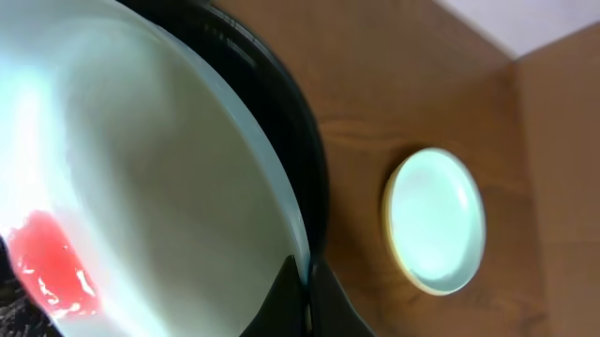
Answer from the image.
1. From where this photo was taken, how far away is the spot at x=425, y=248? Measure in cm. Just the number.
42.0
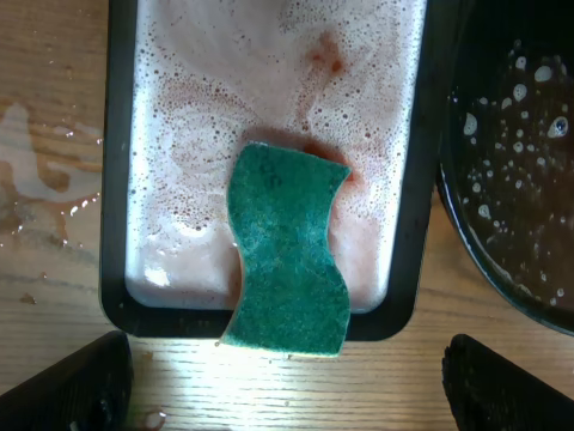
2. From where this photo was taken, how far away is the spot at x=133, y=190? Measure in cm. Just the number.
23.8
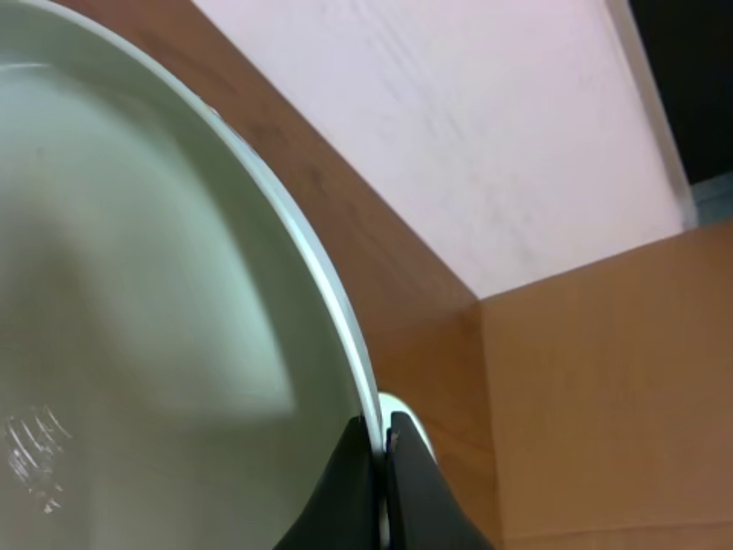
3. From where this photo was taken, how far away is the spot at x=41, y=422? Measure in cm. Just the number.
15.6
